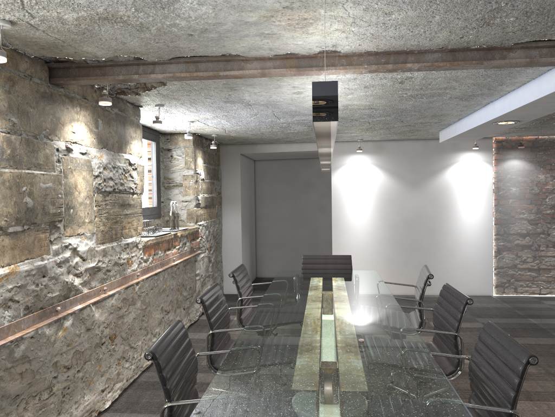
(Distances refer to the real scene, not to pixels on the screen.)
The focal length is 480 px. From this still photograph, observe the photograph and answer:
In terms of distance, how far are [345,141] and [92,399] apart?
4.75 m

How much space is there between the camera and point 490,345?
204cm

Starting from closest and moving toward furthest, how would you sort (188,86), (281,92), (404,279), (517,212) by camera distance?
(188,86), (281,92), (517,212), (404,279)

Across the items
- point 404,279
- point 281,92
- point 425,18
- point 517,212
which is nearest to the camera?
point 425,18

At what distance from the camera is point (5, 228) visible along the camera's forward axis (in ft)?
7.35

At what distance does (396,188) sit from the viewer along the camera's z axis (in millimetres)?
6656

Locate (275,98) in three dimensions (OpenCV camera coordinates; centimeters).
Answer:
(-2, -83, 364)

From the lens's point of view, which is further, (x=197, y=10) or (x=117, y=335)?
(x=117, y=335)

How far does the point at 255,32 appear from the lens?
2146mm

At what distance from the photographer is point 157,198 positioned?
533 cm

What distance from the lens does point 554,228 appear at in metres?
4.79

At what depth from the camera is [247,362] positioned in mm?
2055

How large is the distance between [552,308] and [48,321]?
462cm

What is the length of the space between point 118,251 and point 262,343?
160cm

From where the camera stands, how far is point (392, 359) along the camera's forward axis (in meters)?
2.08

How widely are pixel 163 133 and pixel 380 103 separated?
8.88 feet

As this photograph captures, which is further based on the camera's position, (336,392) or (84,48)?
(84,48)

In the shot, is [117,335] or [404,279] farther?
[404,279]

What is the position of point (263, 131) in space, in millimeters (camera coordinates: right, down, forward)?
(-165, -883, 5533)

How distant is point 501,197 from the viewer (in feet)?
20.4

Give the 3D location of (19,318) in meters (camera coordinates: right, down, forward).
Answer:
(-1.25, 0.53, 2.33)

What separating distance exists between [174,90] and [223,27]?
4.35 ft

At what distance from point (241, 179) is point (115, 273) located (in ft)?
12.2
